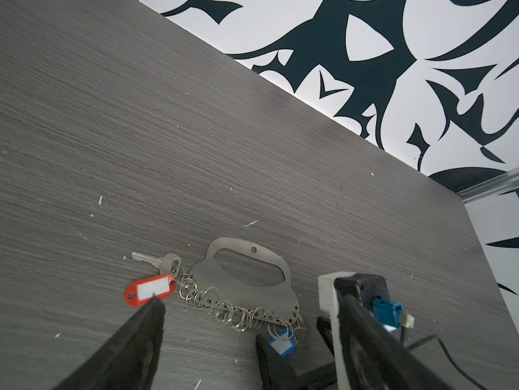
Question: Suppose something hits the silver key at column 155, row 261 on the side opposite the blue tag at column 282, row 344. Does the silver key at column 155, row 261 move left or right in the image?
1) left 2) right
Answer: 2)

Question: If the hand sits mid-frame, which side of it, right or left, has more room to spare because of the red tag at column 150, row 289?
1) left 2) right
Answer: 2)

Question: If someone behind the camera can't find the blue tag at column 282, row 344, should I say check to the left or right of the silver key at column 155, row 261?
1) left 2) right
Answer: 2)

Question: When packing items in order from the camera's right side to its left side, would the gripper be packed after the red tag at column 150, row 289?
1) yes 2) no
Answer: 2)

